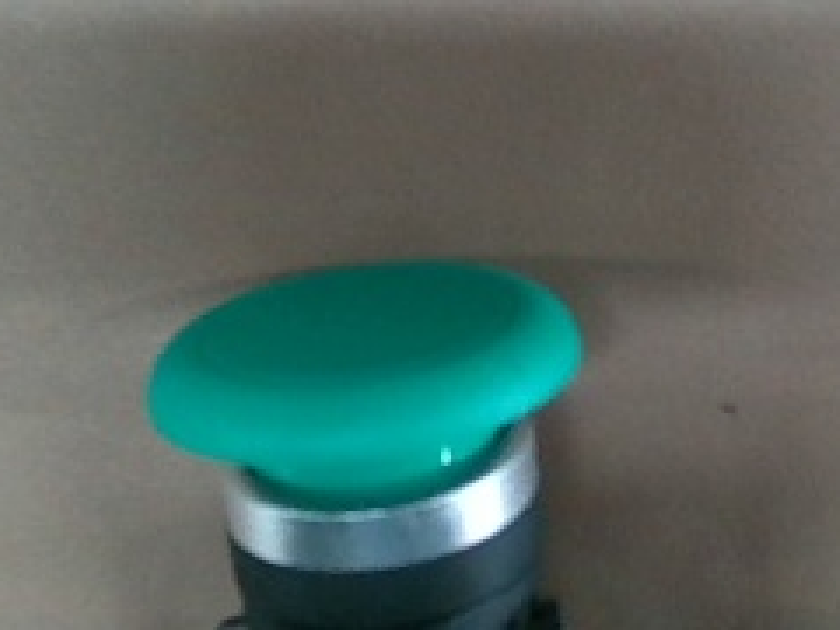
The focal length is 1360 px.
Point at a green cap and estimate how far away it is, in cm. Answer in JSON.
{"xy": [358, 386], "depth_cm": 11.3}
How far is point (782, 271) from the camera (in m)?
0.14
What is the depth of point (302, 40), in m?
0.14
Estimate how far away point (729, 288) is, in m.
0.14
